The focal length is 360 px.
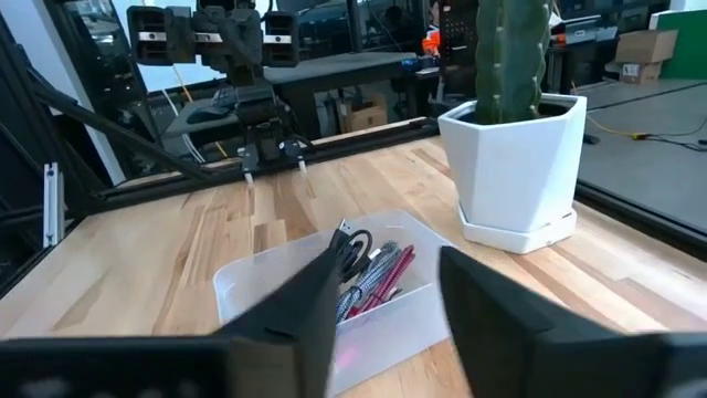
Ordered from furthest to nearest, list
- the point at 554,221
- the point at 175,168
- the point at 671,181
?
the point at 671,181 > the point at 175,168 > the point at 554,221

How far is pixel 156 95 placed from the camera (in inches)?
122.01

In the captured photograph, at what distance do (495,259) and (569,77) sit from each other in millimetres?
3443

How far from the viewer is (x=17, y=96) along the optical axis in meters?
0.584

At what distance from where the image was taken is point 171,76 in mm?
2990

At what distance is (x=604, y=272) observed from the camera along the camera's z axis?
0.339 metres

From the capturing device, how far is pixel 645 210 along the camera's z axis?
0.402 m

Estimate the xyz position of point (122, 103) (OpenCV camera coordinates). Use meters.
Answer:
(-2.180, -0.880, 3.253)

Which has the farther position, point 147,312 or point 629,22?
point 629,22

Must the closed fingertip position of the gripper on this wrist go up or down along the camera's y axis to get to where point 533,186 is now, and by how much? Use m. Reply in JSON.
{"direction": "up", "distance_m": 0.031}

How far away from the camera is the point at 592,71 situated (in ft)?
14.976

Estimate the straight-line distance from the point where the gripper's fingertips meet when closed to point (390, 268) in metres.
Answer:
0.226

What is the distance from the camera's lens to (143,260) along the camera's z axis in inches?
19.47

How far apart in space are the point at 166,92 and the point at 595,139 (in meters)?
3.676

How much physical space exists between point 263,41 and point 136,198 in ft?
1.525

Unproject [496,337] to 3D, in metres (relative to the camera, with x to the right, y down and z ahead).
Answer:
(0.027, 0.027, 0.070)

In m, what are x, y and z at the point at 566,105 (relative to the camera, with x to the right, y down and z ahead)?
(0.216, -0.099, 0.374)

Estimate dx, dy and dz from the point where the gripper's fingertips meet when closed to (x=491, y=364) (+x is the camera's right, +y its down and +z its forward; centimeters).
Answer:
(1.6, 1.5, -3.6)

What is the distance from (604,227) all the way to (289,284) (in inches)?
17.25

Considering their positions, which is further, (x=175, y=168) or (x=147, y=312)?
(x=175, y=168)

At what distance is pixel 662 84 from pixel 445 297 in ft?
18.323

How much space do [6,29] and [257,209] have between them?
490 millimetres

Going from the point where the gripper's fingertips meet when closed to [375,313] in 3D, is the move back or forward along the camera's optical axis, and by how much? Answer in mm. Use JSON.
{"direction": "forward", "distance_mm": 137}

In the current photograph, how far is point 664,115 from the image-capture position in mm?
3319

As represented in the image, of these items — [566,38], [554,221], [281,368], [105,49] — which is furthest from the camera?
[105,49]

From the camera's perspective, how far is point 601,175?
2445mm
